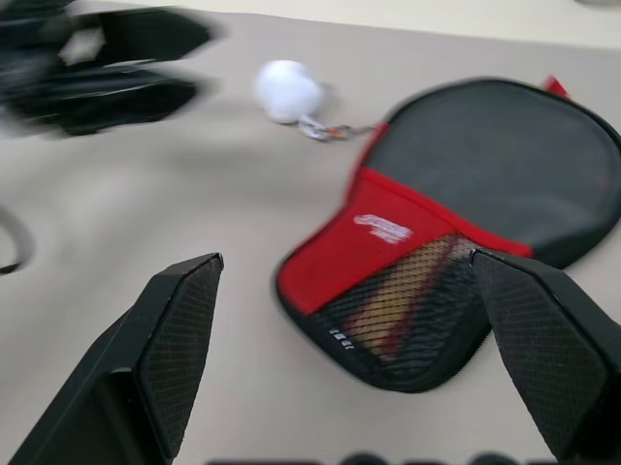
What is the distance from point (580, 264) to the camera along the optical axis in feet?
0.864

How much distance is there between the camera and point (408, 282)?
9.71 inches

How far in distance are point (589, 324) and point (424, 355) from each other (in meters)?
0.168

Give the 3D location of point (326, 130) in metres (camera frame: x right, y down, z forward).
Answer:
(0.022, -0.096, 0.357)

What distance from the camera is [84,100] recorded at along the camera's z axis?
0.653 feet

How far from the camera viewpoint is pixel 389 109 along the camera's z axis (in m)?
0.372

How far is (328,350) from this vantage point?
0.238 m

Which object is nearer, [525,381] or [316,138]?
[525,381]

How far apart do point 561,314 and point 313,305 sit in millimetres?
186

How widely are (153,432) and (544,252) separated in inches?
10.82

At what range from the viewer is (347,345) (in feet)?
0.762

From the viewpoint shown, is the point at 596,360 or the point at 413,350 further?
the point at 413,350

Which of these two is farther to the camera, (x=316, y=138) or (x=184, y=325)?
(x=316, y=138)

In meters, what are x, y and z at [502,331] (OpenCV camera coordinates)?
(0.047, 0.024, 0.090)

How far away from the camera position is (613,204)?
0.277m

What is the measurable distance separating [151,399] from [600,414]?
7.3cm

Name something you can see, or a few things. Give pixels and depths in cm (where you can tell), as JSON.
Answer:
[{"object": "case", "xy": [383, 233], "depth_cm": 26.8}, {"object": "table tennis paddle", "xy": [403, 308]}]

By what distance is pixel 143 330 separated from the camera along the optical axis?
0.214 feet
